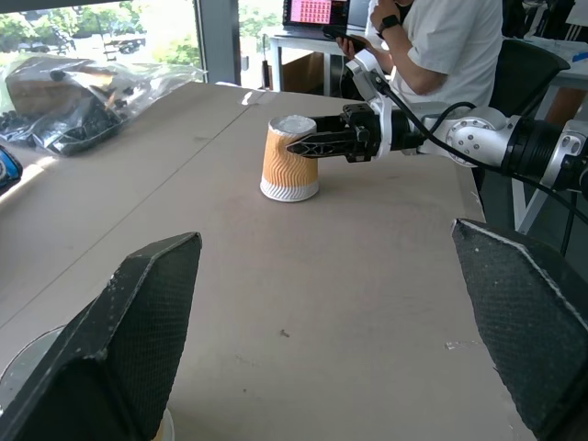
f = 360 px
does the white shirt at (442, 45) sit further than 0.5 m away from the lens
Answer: yes
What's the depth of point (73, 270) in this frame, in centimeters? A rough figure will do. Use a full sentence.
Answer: Relative to the camera, point (73, 270) sits at a depth of 32 cm.
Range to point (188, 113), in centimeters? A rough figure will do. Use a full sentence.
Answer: The range from the camera to point (188, 113) is 64 cm.
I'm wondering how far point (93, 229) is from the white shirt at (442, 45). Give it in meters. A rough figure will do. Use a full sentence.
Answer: Going straight from the white shirt at (442, 45) to point (93, 229) covers 0.97 m.
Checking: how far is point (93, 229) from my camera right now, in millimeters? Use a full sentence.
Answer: From the lens, point (93, 229) is about 373 mm away.
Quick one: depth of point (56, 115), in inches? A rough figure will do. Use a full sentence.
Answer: The camera sees point (56, 115) at a depth of 21 in.
